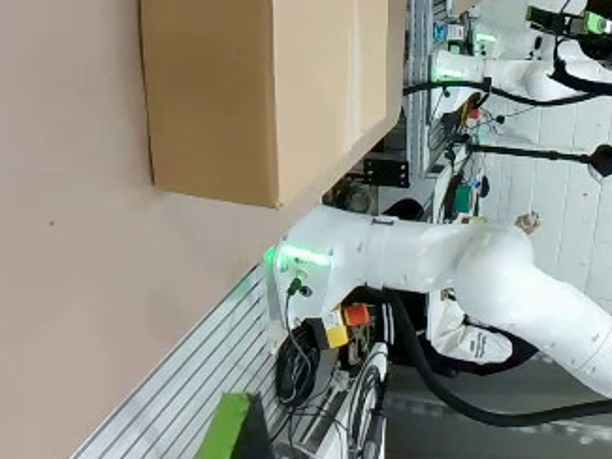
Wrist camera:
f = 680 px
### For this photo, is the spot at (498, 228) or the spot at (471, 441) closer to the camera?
the spot at (498, 228)

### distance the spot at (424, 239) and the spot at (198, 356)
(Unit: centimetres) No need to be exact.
about 37 cm

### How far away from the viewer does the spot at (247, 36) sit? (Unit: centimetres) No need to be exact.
about 41 cm

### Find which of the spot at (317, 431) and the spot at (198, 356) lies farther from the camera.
the spot at (317, 431)

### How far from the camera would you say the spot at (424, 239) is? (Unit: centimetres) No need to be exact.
about 100 cm

